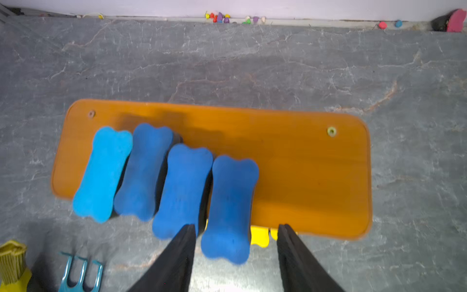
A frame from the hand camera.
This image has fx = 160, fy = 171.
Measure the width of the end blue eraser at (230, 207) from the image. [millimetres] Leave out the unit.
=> 32
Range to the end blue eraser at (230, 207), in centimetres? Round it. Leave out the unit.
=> 12
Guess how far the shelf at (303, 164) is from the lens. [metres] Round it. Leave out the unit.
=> 0.14
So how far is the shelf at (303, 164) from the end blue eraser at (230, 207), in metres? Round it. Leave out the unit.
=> 0.07
